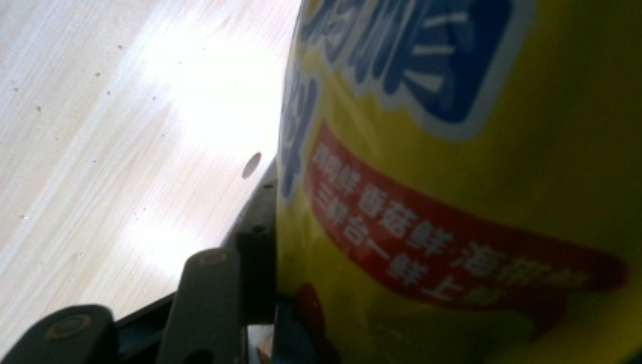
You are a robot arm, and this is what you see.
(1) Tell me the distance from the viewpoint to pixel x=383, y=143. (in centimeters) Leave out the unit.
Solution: 5.3
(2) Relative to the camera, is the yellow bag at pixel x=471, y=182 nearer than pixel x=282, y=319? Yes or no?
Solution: yes
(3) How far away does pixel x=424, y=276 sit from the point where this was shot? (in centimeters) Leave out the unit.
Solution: 5.4
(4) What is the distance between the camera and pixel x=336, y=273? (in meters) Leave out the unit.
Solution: 0.064
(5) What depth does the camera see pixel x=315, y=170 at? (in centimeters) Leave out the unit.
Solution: 6.6
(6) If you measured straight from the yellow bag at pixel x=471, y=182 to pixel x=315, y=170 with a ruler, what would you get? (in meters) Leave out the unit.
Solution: 0.029
